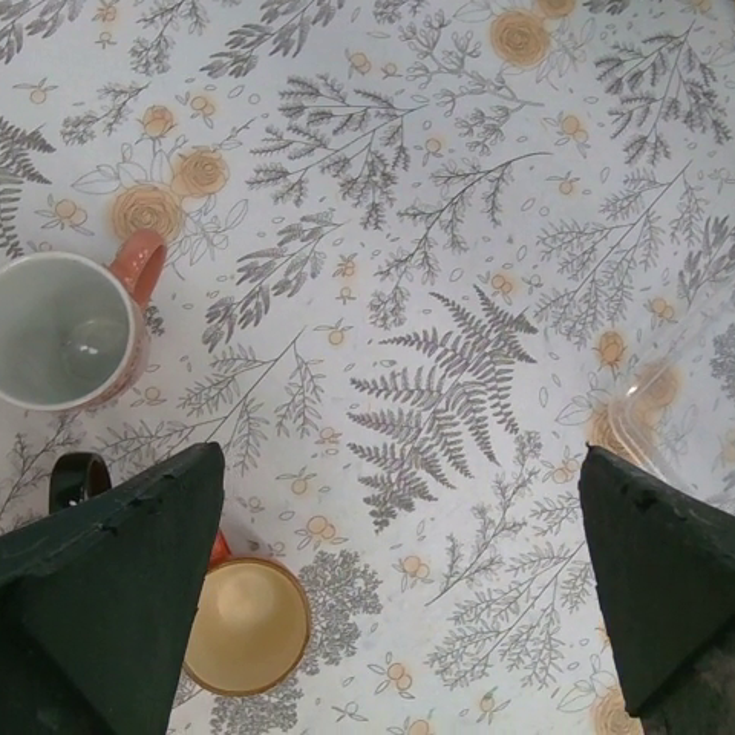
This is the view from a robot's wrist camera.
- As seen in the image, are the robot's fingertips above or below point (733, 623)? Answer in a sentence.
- The robot's fingertips appear above point (733, 623) in the image.
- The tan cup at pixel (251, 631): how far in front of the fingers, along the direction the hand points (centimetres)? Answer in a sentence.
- Measured along the approach axis, the fingertips are short of the tan cup at pixel (251, 631) by 2.6 cm.
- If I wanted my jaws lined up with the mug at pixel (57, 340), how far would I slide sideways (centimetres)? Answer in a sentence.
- To be in line with the mug at pixel (57, 340), the fingertips should slide 18.3 cm left.
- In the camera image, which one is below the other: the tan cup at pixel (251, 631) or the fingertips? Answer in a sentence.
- In the camera image, the tan cup at pixel (251, 631) is below the fingertips.
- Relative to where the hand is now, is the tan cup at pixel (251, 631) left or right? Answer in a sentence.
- With respect to the fingers, the tan cup at pixel (251, 631) is located on the left.
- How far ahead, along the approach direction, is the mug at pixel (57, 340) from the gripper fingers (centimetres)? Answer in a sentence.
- Along the tool axis, the mug at pixel (57, 340) sits beyond the tool tip by 15.5 cm.
